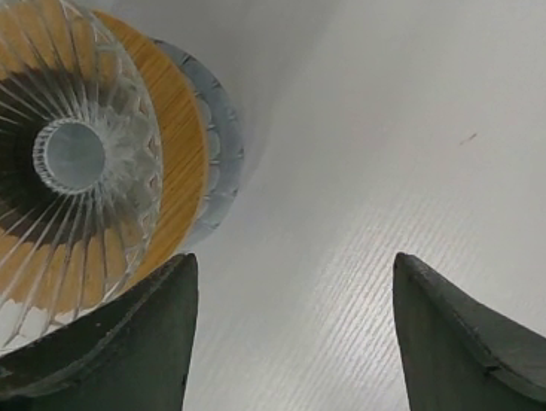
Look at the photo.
Q1. Depth of the surface at (463,297) from the viewer?
A) 4 inches B) 2 inches
A1. A

Q2. How far off is the surface at (393,6) from whoever took this picture?
A) 11 inches B) 6 inches
A2. A

Q3. Find the distance between the surface at (84,355) and the camera.
A) 3 inches B) 2 inches
A3. A

